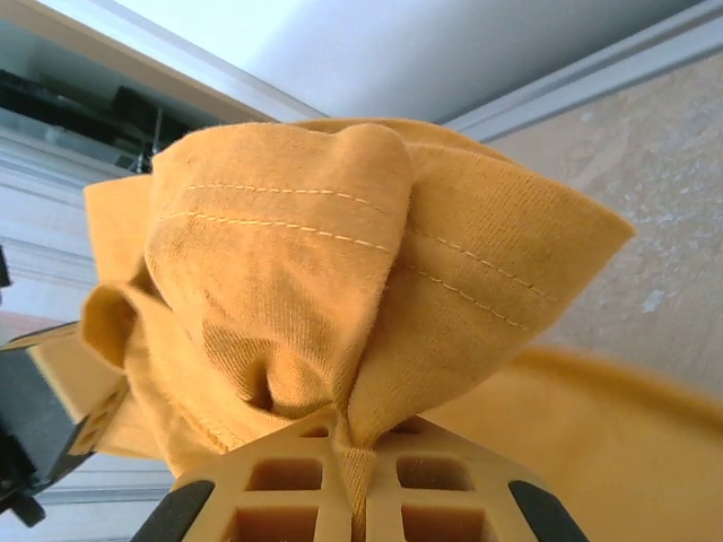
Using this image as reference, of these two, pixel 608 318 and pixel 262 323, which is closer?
pixel 262 323

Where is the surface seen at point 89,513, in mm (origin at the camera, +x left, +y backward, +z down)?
(397, -650, 361)

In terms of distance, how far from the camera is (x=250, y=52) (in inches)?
19.45

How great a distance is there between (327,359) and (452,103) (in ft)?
1.673

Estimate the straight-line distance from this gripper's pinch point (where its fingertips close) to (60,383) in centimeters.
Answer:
14.0

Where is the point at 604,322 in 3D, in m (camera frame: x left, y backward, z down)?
(-0.159, -0.285, 0.035)

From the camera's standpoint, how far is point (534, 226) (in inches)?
2.79

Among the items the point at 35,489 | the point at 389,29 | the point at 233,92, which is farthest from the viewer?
the point at 233,92

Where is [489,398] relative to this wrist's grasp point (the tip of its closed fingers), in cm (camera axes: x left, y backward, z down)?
(-9.8, -24.2, 6.4)

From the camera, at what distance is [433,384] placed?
7.4cm

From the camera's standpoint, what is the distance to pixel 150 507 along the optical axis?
0.700m

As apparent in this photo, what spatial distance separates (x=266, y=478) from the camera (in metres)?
0.071

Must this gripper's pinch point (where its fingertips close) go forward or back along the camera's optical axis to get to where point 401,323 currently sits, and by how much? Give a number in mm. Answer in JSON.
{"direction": "back", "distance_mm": 18}

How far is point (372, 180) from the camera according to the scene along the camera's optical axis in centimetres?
7.3

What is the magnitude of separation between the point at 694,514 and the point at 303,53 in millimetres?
499

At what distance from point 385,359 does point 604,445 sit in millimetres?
258

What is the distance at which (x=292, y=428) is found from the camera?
8.1 cm

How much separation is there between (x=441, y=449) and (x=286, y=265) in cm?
4.0

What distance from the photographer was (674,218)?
26.8cm

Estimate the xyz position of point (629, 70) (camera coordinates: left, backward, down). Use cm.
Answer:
(-19.6, -31.9, -14.3)

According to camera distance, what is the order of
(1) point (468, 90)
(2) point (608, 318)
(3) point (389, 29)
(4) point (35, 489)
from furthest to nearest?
(1) point (468, 90), (3) point (389, 29), (2) point (608, 318), (4) point (35, 489)

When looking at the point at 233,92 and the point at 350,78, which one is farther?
the point at 233,92

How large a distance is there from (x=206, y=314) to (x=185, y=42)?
515 millimetres

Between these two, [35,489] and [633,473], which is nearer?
[35,489]

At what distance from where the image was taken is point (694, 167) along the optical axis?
26.7 centimetres

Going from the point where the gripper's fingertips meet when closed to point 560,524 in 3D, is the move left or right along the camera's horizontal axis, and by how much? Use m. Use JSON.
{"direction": "right", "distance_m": 0.024}

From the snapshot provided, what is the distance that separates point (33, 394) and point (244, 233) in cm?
15.8
